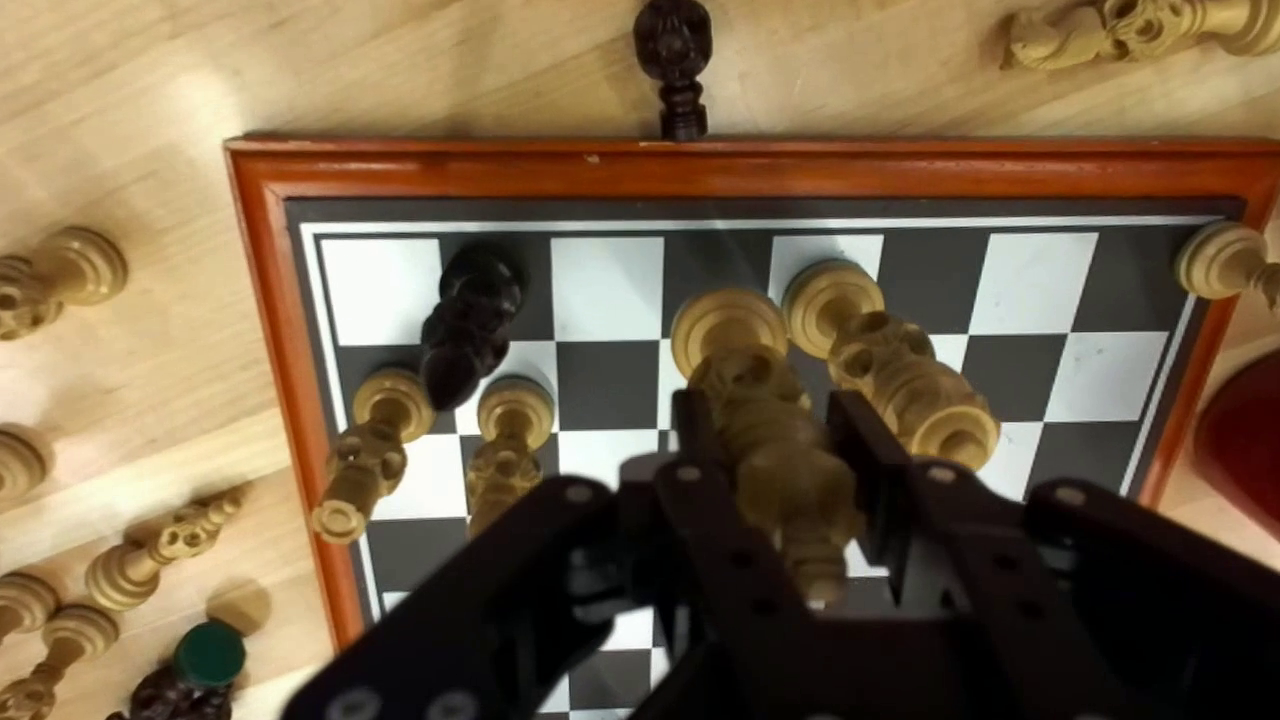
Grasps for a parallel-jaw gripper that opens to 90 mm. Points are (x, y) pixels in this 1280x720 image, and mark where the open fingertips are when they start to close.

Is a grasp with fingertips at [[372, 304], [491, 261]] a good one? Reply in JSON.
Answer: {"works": false, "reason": "misses"}

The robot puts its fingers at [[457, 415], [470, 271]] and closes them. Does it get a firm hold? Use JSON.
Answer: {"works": true}

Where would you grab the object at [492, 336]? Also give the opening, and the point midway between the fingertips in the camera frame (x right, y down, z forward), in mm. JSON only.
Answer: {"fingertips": [[448, 415], [476, 268]], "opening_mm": 48, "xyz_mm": [-52, -4, 213]}

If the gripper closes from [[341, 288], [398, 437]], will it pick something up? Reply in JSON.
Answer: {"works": false, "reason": "finger_hits_object"}

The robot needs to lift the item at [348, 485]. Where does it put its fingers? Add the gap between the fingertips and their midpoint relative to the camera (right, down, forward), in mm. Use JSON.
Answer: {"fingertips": [[302, 428], [434, 486]], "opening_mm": 45, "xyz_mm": [-88, 32, 238]}

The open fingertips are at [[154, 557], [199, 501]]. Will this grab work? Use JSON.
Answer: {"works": false, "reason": "too_narrow"}

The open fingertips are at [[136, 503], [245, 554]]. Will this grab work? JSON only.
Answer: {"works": true}

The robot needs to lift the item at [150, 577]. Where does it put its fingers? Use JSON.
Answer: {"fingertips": [[143, 497], [207, 561]]}

